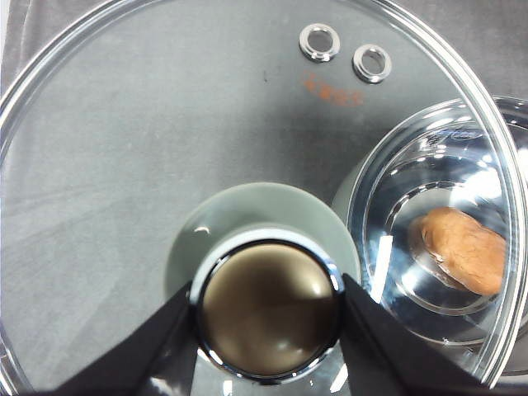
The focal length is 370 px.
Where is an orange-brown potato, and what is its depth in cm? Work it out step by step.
Position in the image: (466, 249)
Endpoints: (448, 274), (480, 224)
Size in pixels = sqrt((480 - 448)^2 + (274 - 224)^2) = 59 px
Physical size ≈ 5.3 cm
Distance from the camera = focal length * physical size / size in pixels = 370 * 5.3 / 59 = 33.2 cm
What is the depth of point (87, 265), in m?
0.45
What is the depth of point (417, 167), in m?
0.38
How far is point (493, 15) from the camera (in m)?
0.49
